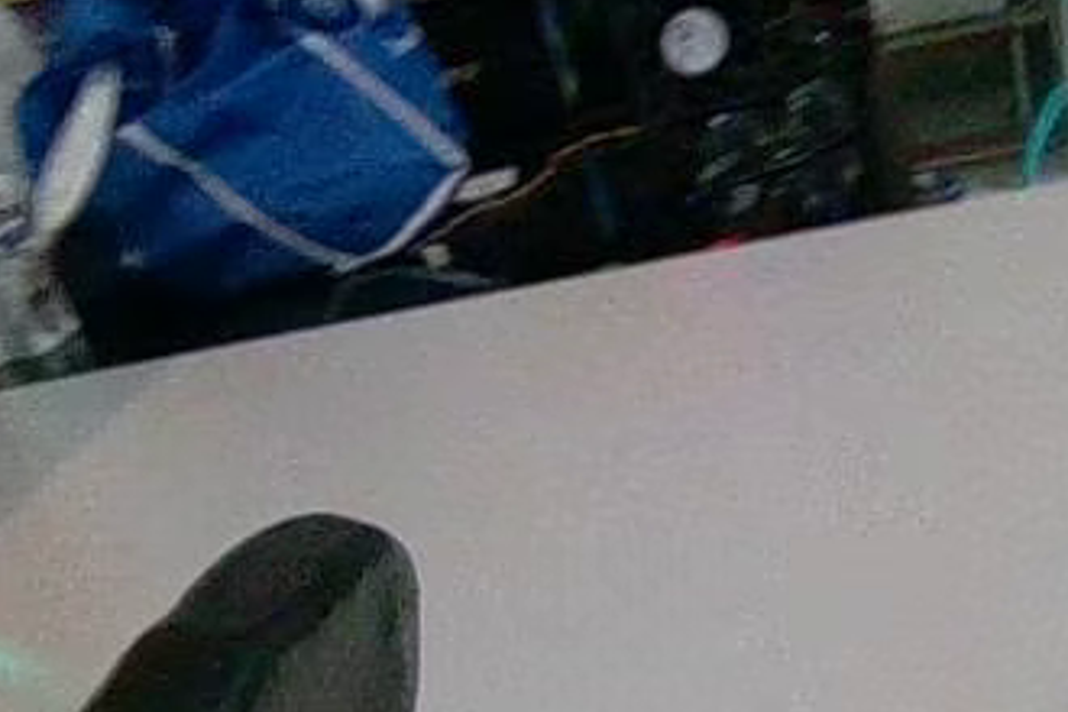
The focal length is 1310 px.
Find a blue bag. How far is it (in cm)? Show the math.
Pixel: (289, 131)
Edges: (20, 124), (450, 106)
Apparent span = sqrt((450 - 20)^2 + (124 - 106)^2) = 430 px
Physical span: about 25.9 cm
Distance = focal length * physical span / apparent span = 1310 * 25.9 / 430 = 78.9 cm
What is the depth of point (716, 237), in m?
0.983
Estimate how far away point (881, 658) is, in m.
0.335
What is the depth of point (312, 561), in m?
0.088
